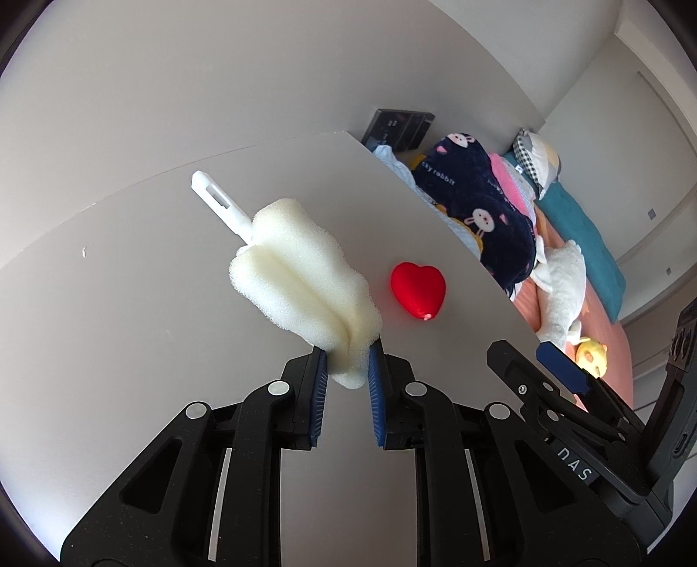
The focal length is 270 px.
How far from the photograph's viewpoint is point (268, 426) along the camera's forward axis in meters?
0.061

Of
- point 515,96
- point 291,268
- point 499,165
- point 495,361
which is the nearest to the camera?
point 291,268

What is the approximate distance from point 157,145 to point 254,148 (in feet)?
0.342

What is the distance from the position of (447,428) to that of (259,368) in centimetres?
11.7

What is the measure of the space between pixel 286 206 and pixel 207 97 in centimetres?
16.2

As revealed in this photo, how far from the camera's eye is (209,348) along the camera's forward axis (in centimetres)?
13.9

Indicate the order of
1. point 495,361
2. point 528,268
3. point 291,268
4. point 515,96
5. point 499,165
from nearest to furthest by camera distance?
point 291,268, point 495,361, point 528,268, point 499,165, point 515,96

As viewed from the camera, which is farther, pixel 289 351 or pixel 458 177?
pixel 458 177

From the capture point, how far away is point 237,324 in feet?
0.503

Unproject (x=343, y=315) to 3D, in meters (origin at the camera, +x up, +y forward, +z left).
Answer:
(-0.015, 0.103, 0.002)

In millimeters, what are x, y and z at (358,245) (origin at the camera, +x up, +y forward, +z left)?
(27, 222, -7)

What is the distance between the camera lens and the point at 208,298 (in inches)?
6.03

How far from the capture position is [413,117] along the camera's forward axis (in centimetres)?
37.7

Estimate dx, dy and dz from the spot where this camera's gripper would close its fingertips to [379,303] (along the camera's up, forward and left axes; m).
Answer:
(0.015, 0.070, -0.023)

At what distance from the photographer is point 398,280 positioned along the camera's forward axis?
0.202m

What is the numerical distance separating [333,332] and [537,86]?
4.284ft

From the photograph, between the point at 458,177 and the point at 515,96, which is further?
the point at 515,96

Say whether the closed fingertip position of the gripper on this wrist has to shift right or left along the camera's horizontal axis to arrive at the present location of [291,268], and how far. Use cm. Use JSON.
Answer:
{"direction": "left", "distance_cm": 2.1}

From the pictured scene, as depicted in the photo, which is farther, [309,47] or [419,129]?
[419,129]

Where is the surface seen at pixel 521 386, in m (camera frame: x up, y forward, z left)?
(-0.055, 0.108, -0.087)

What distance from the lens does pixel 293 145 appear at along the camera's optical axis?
26.3 cm

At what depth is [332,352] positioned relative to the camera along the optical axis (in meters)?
0.102

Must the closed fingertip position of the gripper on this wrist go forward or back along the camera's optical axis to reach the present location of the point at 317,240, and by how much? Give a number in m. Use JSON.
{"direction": "back", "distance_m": 0.033}

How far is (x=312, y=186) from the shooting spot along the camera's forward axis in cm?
23.9

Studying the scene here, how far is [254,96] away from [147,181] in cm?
12.0

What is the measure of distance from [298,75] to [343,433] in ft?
0.961

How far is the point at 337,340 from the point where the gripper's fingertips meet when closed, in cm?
3.2
